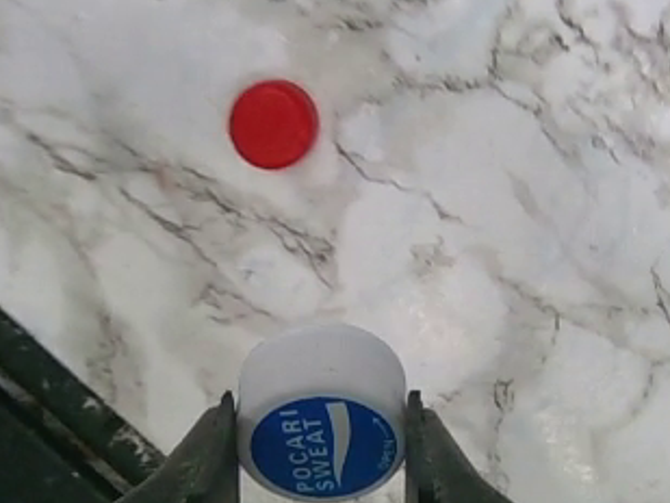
Depth to the spot at <536, 48>, please.
(1) 11.7 inches (2) 6.6 inches
Answer: (1) 11.7 inches
Work out how far the plain red cap located at <274, 124> is from the camera's viewpoint.
(1) 23.3 inches (2) 12.1 inches
Answer: (2) 12.1 inches
Estimate how far from the lens the spot at <44, 55> is.
(1) 18.6 inches (2) 12.9 inches (3) 8.9 inches
Answer: (2) 12.9 inches
which is deeper the spot at <241, 404> or the spot at <601, 191>
(1) the spot at <241, 404> (2) the spot at <601, 191>
Answer: (2) the spot at <601, 191>
From the camera's viewpoint, is the spot at <640, 497> closer in than the spot at <256, 467>?
(1) Yes (2) No
Answer: (2) No
